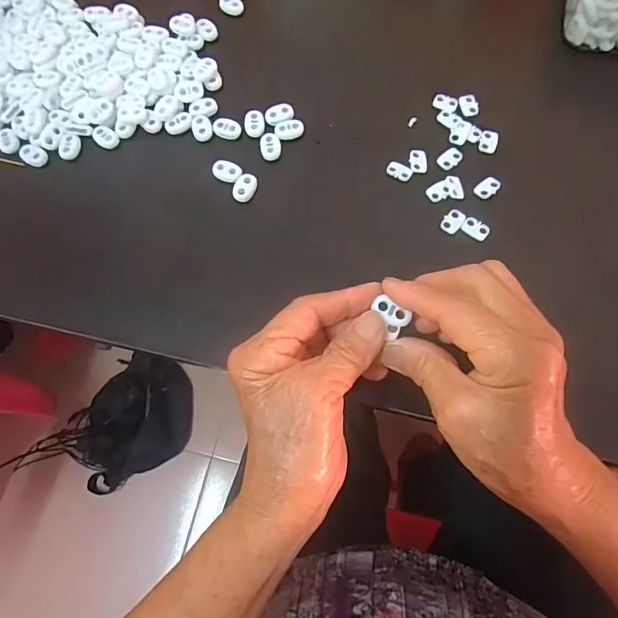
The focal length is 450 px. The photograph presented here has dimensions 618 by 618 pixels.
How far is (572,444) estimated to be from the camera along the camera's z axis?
220mm

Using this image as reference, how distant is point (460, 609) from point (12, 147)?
1.541ft

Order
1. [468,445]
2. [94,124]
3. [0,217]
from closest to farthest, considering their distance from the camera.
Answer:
[468,445], [94,124], [0,217]

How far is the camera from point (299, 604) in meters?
0.324

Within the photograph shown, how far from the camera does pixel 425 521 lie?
481 millimetres

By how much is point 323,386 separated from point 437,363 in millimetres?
60

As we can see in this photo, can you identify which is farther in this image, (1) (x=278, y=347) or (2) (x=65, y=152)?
(2) (x=65, y=152)

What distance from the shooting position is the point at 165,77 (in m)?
0.363

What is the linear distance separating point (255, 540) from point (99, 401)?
0.909 metres

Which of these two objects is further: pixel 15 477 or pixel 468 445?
pixel 15 477

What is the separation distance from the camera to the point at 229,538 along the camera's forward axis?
222 millimetres

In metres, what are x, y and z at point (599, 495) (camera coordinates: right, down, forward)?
(0.135, 0.087, 0.211)

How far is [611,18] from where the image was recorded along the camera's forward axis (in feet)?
1.119

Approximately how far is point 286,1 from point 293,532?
42.7cm

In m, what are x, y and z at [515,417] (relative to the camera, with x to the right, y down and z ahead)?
(0.090, 0.047, 0.198)

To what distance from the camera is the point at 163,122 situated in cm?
35.7

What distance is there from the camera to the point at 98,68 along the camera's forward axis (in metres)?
0.364

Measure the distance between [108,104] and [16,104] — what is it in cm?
7.7

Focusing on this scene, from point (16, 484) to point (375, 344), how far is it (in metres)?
1.099

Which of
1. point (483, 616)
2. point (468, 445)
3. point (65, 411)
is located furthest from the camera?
point (65, 411)

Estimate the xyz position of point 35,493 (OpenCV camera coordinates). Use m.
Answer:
(-0.636, 0.430, 1.056)

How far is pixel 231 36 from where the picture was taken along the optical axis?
0.399m

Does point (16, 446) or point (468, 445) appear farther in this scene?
point (16, 446)
